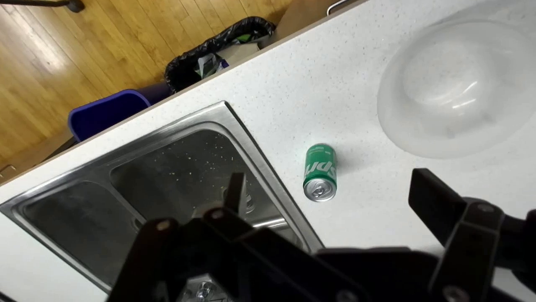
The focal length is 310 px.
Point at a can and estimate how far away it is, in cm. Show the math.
Location: (320, 158)
Edges: (319, 143), (319, 201)
Apparent size = 201 - 143 = 58 px
Physical size ≈ 10.9 cm
Depth = focal length · physical size / apparent size = 310 · 10.9 / 58 = 58.3 cm
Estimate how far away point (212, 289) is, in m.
0.920
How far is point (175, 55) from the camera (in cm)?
157.3
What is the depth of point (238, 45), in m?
0.909
